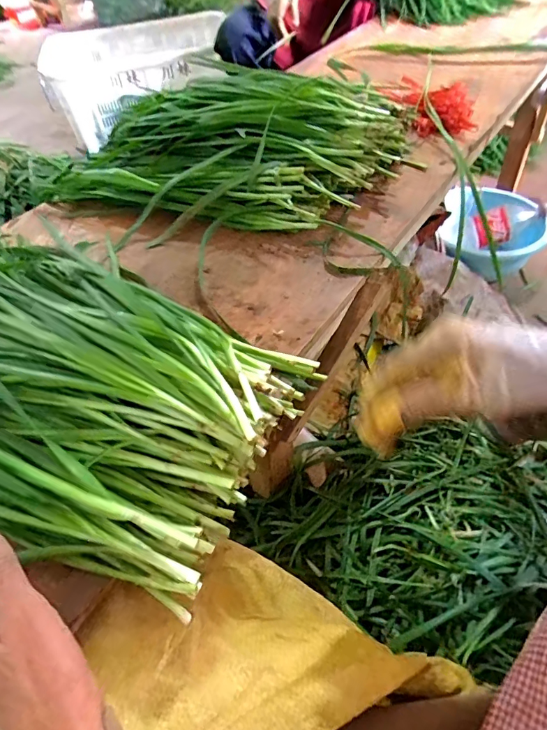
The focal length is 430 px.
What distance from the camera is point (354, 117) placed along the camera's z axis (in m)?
0.489

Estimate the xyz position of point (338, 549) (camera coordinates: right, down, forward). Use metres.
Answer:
(0.087, 0.248, 0.577)

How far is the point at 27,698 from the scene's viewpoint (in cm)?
19.6

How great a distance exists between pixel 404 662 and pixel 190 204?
0.505m

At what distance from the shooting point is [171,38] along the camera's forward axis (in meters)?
1.503

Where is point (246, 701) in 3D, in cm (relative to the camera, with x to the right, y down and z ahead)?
(-1.7, 21.0, 26.9)

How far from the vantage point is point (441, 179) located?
56.9 cm

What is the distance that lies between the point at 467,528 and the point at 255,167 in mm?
548

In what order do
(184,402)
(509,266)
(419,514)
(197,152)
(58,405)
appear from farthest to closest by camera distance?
(509,266) → (419,514) → (197,152) → (58,405) → (184,402)

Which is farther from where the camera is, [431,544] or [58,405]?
[431,544]

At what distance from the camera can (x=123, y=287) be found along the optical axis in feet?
1.087

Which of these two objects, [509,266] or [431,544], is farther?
[509,266]

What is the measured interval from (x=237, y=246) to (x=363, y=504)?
15.40 inches

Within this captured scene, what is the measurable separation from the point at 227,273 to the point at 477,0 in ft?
3.220

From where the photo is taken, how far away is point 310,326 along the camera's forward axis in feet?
1.370

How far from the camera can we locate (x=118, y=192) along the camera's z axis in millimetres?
541

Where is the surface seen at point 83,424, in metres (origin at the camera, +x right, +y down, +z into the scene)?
(-0.131, 0.041, 0.296)

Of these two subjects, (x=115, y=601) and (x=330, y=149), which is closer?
(x=115, y=601)

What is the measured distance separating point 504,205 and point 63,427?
3.762 ft

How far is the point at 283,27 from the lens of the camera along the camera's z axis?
109.8 cm

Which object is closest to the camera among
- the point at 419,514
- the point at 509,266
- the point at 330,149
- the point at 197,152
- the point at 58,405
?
the point at 58,405

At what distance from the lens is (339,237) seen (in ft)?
1.637

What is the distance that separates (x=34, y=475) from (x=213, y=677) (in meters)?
0.171
